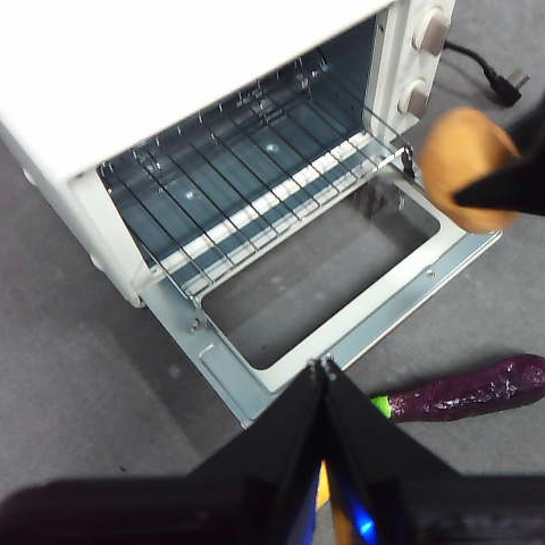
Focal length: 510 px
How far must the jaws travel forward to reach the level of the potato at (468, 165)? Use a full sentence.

In the pointing direction, the distance still to close between the jaws and the potato at (468, 165) is 0.231 m.

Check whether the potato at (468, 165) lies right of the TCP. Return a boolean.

true

